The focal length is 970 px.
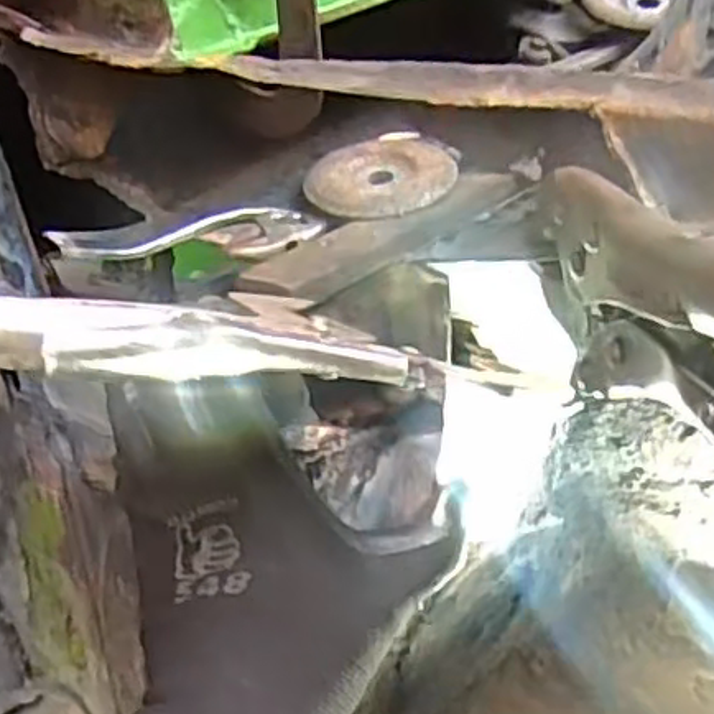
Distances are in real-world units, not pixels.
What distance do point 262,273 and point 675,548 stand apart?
1.136 ft

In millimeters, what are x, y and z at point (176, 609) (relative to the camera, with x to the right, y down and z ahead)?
(-71, 99, 378)

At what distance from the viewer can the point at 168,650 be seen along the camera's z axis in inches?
15.05

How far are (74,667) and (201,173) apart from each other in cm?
31.7

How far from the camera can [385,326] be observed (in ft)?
1.24

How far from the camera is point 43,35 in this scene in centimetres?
42.2

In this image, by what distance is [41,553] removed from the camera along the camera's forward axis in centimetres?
57.1

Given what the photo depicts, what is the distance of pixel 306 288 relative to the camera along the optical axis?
1.420ft

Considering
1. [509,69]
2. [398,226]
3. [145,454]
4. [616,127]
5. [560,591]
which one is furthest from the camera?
[560,591]

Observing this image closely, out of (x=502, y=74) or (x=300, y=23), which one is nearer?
(x=502, y=74)

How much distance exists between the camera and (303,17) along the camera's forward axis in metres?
0.42

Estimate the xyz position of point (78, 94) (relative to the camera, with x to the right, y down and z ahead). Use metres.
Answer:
(-0.145, -0.137, 0.495)

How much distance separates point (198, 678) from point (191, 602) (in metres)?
0.03

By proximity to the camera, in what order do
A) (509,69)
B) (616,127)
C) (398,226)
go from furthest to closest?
(398,226) > (509,69) > (616,127)

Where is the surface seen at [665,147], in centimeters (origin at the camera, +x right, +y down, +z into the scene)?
(9.5, -6.5, 30.2)

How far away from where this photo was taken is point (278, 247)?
49.0 cm

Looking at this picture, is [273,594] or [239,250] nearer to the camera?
[273,594]

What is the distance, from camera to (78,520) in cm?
53.5

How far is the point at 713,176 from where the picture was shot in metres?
0.30

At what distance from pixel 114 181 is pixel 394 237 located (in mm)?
170

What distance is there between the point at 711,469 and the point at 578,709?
0.949 ft

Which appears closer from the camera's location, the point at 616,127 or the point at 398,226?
the point at 616,127

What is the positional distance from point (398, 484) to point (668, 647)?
36.6 cm
